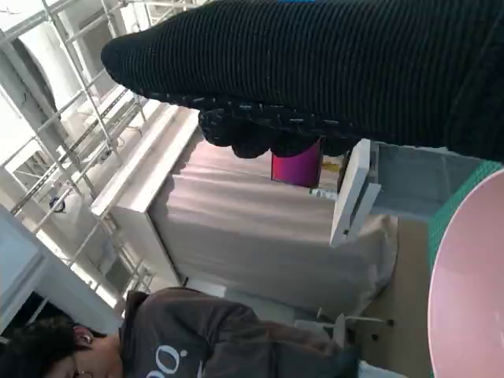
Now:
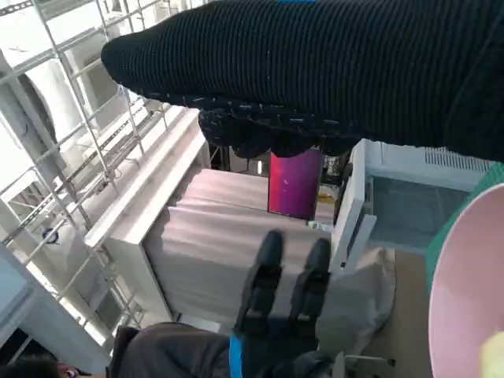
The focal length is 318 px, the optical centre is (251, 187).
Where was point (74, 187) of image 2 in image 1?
[77, 156]
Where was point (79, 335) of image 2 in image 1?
[91, 298]
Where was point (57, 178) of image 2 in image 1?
[59, 147]
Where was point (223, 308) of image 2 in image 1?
[229, 272]
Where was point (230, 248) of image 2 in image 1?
[234, 215]
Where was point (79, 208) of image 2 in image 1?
[83, 177]
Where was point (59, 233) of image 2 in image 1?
[66, 202]
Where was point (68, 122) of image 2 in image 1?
[66, 89]
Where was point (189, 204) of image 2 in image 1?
[193, 172]
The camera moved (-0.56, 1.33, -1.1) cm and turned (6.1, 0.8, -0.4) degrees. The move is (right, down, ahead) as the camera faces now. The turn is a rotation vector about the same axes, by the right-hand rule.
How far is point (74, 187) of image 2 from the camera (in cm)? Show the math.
In image 1: (77, 156)
Lens distortion: small
With the camera's turn undone = (77, 156) rotated by (-6.1, -0.8, 0.4) degrees = (72, 189)
Shift in x = 72 − 74 = -2 px, too small to triangulate
Depth ≈ 288.3 cm
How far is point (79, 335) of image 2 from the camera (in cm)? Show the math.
In image 1: (91, 298)
Lens distortion: small
With the camera's turn undone = (91, 298) rotated by (-6.1, -0.8, 0.4) degrees = (77, 337)
Shift in x = 77 − 79 = -2 px, too small to triangulate
Depth ≈ 270.6 cm
